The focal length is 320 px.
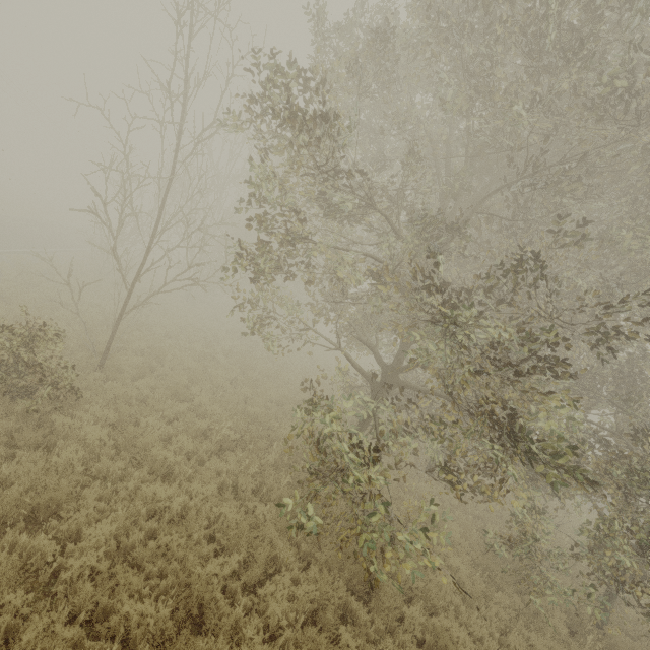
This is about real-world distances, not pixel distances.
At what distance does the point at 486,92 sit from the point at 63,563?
1131 cm

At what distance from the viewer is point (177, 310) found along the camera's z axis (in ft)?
65.2

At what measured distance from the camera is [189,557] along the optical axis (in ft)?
17.8

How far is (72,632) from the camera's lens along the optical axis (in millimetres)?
4051

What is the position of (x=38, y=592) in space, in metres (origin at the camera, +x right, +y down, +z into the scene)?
(-4.11, 3.83, 4.65)

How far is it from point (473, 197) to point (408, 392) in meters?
7.28

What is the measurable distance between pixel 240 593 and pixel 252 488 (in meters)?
3.05

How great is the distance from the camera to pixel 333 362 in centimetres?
2472

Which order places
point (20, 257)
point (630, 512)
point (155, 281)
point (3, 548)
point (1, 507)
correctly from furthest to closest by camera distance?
point (155, 281)
point (20, 257)
point (630, 512)
point (1, 507)
point (3, 548)

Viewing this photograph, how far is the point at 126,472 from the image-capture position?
23.4ft

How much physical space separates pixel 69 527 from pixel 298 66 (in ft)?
31.2

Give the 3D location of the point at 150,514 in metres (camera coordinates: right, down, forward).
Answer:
(-3.45, 3.75, 6.43)

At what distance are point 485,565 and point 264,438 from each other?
6772 millimetres

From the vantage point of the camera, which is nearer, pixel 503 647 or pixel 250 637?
pixel 250 637

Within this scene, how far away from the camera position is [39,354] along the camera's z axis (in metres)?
7.19

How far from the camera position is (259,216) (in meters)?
7.30

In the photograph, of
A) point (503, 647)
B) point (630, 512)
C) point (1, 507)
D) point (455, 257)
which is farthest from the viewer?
point (455, 257)

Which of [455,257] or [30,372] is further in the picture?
[455,257]

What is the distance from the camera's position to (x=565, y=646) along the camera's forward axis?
7.36m

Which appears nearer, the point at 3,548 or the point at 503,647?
the point at 3,548

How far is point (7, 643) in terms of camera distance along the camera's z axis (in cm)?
405

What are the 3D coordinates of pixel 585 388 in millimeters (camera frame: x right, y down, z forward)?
(7270, 1772, 9070)
